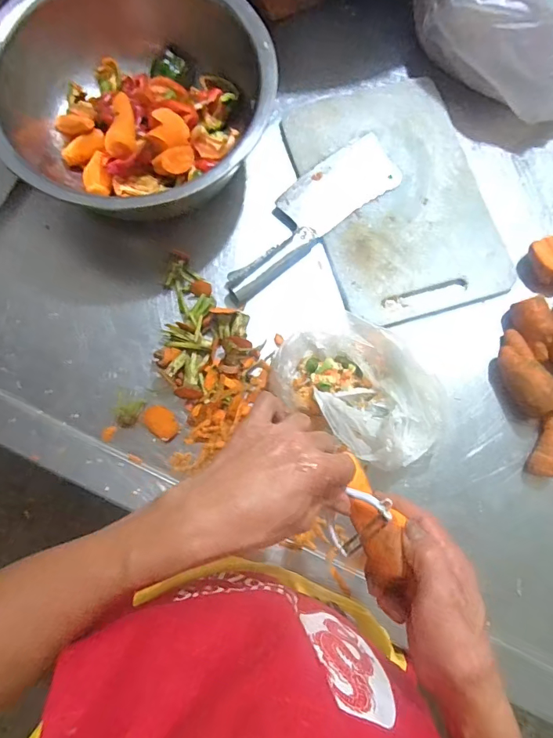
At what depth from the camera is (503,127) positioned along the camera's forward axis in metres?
0.655

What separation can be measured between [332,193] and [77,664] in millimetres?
583

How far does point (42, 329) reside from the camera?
568 mm

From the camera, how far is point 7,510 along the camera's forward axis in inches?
49.62

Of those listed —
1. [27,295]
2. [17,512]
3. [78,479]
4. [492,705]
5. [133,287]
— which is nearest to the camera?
[492,705]

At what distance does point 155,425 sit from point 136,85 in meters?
0.476

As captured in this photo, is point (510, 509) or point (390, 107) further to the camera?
point (390, 107)

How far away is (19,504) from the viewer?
50.20 inches

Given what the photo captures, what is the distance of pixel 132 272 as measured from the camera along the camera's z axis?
0.635 metres

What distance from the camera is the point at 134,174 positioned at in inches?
23.01

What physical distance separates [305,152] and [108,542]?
566 millimetres

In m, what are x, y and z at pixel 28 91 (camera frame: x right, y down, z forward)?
(-0.323, -0.361, 0.593)

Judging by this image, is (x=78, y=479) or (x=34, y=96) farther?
(x=34, y=96)

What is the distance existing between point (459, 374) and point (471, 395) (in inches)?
1.19

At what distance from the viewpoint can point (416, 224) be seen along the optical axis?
60.9 cm

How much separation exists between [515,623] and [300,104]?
741 millimetres

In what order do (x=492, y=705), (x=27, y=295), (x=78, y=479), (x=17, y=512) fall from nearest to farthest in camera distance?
1. (x=492, y=705)
2. (x=78, y=479)
3. (x=27, y=295)
4. (x=17, y=512)

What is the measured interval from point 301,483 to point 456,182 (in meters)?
0.522

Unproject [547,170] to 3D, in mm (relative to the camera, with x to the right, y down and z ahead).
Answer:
(391, -286, 647)

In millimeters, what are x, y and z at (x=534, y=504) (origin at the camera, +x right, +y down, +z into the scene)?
(321, 169, 541)

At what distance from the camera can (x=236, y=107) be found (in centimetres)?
62.8

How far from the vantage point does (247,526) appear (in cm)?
29.1

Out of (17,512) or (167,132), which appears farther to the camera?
(17,512)
